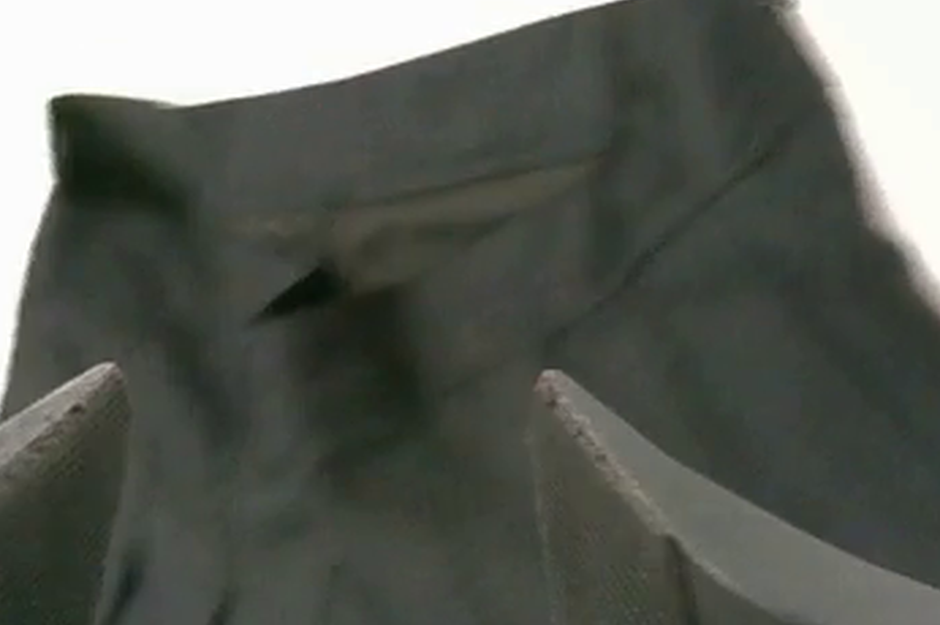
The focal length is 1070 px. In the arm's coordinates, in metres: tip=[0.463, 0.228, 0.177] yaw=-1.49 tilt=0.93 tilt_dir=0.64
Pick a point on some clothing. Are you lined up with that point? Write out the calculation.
Clothing: pixel (563, 235)
Going straight down, the gripper lands at: (694, 269)
Error right in the image ~ -0.036 m
Error up in the image ~ 0.007 m
Image right, in the arm's axes = (cos(yaw), sin(yaw)) = (cos(-1.49), sin(-1.49)) = (0.081, -0.997)
Image up, in the arm's axes = (-sin(yaw), cos(yaw)) = (0.997, 0.081)
Move = error right * image right + error up * image up = -0.036 * (0.081, -0.997) + 0.007 * (0.997, 0.081) = (0.004, 0.036) m
New position = tip + move = (0.463, 0.228) + (0.004, 0.036) = (0.467, 0.264) m
Length of the move = sqrt(0.004**2 + 0.036**2) = 0.036 m
Lined up (within 0.02 m)? 0.036 >= 0.02, so no
